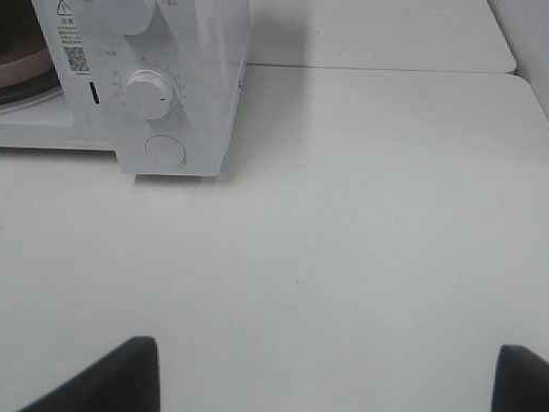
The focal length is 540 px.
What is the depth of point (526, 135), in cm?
60.7
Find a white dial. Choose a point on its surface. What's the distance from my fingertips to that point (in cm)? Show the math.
Where the fingertips would meet: at (334, 378), depth ≈ 12.0 cm
White dial: at (150, 94), depth ≈ 43.6 cm
Forward = object depth - fingertip depth = 43.6 - 12.0 = 31.6 cm
Right of the fingertips ≈ -14.7 cm
Down from the fingertips ≈ -14.7 cm
Straight-line distance = √(forward² + right² + down²) = √(31.6² + (-14.7)² + (-14.7)²) = 37.8 cm
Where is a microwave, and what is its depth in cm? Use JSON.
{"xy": [130, 77], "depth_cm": 43.8}
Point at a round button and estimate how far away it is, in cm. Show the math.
Location: (166, 151)
Opposite edges: (145, 146), (185, 154)
Size in the image = √((185 - 145)² + (154 - 146)²) = 41 px
Actual size ≈ 3.6 cm
Depth = focal length · actual size / size in the image = 540 · 3.6 / 41 = 47.4 cm
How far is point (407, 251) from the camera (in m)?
0.477
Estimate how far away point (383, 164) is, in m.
0.563
